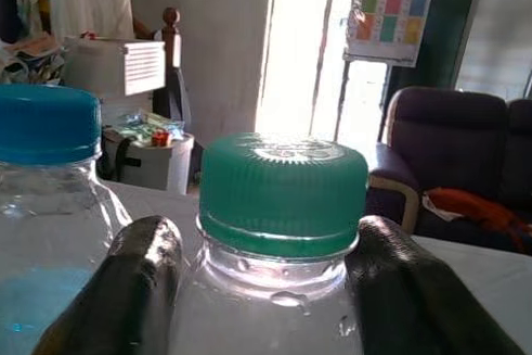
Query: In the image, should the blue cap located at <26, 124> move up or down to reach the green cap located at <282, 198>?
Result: Down
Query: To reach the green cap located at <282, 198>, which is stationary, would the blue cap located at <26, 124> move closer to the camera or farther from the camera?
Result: Closer
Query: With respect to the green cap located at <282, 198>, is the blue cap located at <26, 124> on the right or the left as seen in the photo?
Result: Left
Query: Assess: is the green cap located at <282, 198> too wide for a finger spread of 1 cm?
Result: Yes
